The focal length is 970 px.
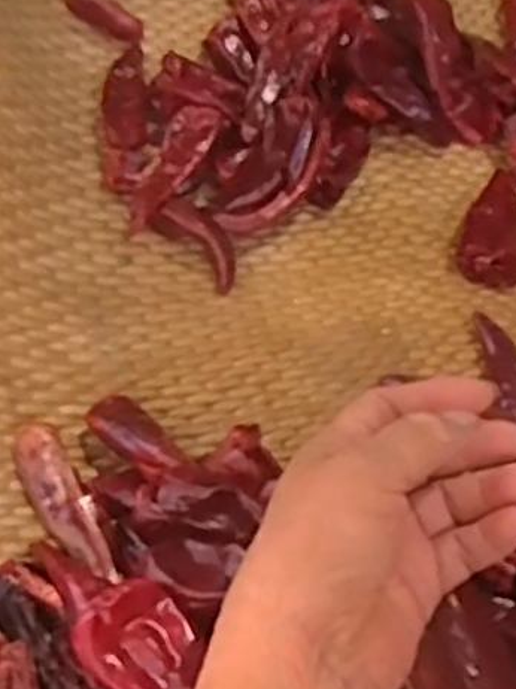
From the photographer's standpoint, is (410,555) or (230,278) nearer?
(410,555)

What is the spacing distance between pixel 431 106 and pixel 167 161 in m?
0.163

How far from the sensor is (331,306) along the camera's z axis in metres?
0.526

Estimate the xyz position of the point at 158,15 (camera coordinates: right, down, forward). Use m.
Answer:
(-0.064, -0.211, 0.628)

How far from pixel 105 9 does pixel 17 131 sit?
0.357 feet

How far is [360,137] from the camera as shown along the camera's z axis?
22.35 inches

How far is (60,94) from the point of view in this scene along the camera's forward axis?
0.576 m

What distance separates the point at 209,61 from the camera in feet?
1.970

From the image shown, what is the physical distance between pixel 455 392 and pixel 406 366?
143mm

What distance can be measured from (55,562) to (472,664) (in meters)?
0.165

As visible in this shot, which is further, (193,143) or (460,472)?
(193,143)

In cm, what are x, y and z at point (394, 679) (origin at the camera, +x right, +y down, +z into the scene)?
(4.2, 10.3, 29.3)

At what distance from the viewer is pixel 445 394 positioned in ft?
1.168

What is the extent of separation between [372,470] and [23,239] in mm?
281

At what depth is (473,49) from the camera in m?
0.603

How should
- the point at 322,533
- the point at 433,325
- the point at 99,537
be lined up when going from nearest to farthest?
the point at 322,533
the point at 99,537
the point at 433,325

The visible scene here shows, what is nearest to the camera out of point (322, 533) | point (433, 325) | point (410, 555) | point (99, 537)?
point (322, 533)

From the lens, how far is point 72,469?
0.423 metres

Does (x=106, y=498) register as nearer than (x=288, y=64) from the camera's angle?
Yes

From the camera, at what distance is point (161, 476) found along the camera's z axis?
398 mm

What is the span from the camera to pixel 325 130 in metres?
0.533

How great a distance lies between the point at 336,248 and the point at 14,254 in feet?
0.582

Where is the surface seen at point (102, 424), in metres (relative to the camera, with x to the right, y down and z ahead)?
(-0.071, 0.037, 0.441)
